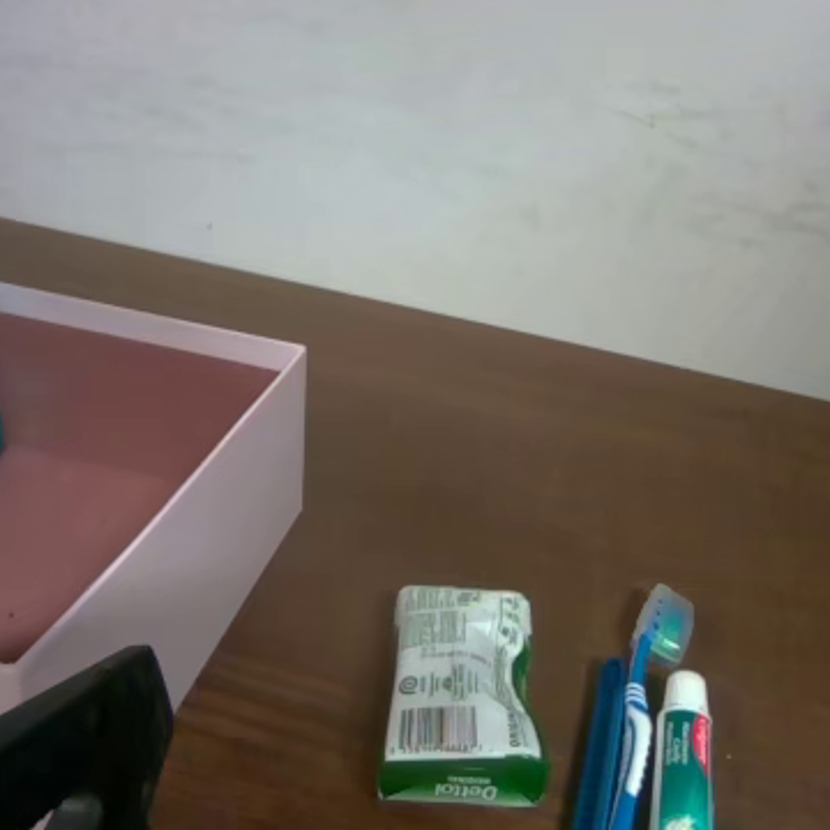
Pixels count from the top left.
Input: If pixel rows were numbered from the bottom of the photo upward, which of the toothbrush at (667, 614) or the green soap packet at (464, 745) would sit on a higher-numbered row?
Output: the toothbrush
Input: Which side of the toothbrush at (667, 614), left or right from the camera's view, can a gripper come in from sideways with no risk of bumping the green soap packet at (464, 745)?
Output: right
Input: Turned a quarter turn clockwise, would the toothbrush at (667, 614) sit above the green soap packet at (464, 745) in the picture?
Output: no
